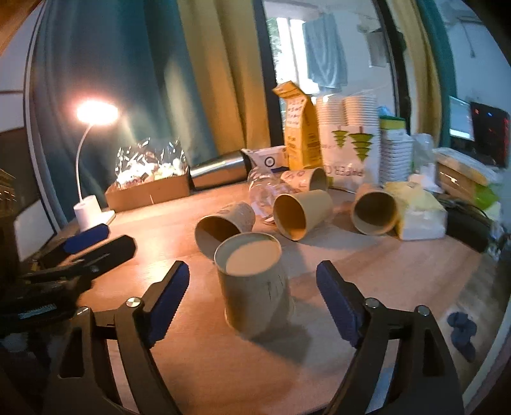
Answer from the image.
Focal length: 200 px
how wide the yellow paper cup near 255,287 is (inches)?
Probably around 2.0 in.

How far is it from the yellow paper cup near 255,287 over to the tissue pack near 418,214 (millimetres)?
257 mm or so.

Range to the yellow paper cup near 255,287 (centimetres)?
It's roughly 13.1 cm from the lens.

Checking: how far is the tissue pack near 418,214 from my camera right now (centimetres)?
Maybe 21.0 cm.

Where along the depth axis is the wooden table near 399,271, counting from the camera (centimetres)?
I'd estimate 18.6 cm.

